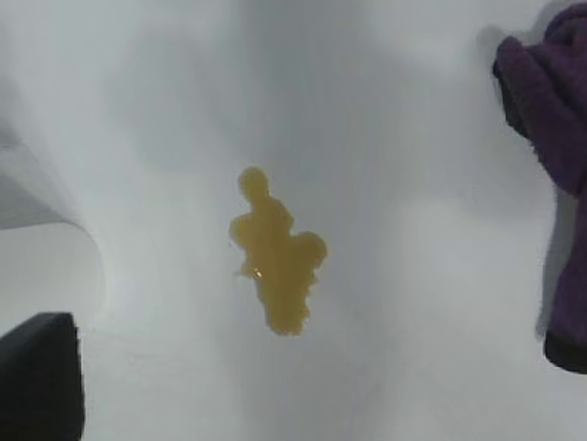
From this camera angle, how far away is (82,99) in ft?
1.218

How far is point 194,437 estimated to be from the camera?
35.9 cm

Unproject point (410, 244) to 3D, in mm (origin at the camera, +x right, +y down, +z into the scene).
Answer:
(47, 10, 301)

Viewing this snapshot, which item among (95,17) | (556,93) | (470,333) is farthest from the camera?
(95,17)

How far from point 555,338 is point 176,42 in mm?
206

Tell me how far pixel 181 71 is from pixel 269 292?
0.107 metres

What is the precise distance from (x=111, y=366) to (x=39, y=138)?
0.386 ft

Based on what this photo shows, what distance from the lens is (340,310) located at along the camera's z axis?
0.318 metres

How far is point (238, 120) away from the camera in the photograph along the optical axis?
0.333m

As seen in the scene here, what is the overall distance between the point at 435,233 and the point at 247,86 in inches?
4.11

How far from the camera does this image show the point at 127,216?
365mm

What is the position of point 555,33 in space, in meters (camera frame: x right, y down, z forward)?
(0.084, -0.060, 0.238)

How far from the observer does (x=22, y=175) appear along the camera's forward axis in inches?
15.44

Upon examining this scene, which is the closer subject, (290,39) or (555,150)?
(555,150)

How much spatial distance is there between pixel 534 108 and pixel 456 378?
0.395 ft

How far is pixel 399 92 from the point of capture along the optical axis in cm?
29.7

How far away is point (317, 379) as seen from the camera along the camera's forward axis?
1.072 feet

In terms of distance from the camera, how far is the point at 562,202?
0.893 feet

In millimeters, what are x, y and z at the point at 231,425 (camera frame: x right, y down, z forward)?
(-27, 91, 349)

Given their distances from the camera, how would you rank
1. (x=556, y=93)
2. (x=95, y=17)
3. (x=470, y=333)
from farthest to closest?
(x=95, y=17), (x=470, y=333), (x=556, y=93)

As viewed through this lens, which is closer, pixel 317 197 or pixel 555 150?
pixel 555 150

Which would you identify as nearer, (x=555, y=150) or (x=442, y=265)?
(x=555, y=150)

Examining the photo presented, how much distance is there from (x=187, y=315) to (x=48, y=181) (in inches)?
3.98
